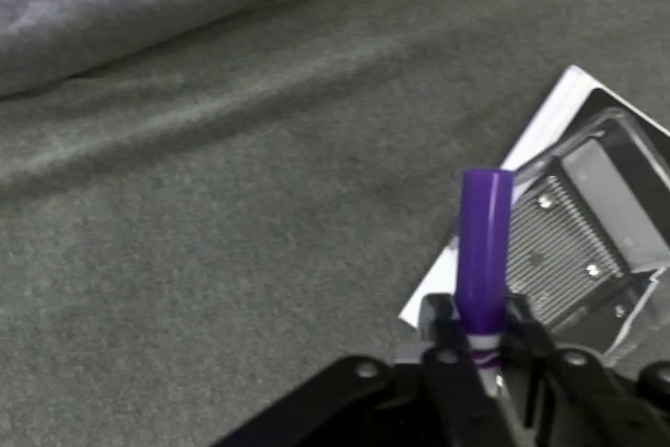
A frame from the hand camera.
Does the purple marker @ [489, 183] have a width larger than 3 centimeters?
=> no
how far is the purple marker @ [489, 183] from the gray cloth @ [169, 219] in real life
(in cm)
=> 25 centimeters
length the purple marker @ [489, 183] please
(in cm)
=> 5 centimeters
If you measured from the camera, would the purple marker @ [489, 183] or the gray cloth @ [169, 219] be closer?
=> the purple marker
